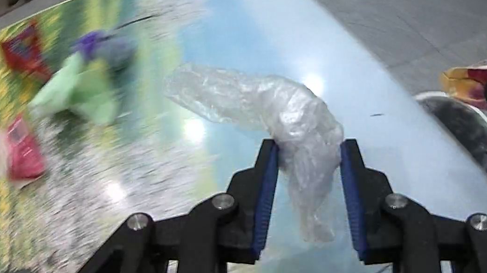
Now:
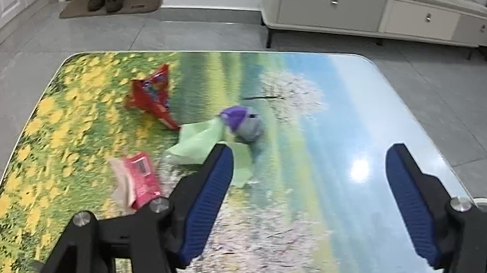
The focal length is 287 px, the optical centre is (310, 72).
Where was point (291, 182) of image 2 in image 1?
[163, 104]
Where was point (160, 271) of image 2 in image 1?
on the gripper
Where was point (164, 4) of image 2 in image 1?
out of view
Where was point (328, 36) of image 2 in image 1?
out of view
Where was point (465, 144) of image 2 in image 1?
[408, 40]
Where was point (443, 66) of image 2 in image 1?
out of view
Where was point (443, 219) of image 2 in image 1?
on the gripper
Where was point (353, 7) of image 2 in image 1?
out of view
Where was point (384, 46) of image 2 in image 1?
out of view
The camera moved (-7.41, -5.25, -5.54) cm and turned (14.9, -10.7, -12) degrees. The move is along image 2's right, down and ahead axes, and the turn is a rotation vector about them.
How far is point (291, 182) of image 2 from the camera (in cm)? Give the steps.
In image 1: (163, 104)
Lens distortion: too large to triangulate
Depth by eye ≈ 29.3 cm
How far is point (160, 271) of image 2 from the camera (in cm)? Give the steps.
In image 1: it moves with the camera, so can't triangulate
Depth by eye ≈ 4.8 cm
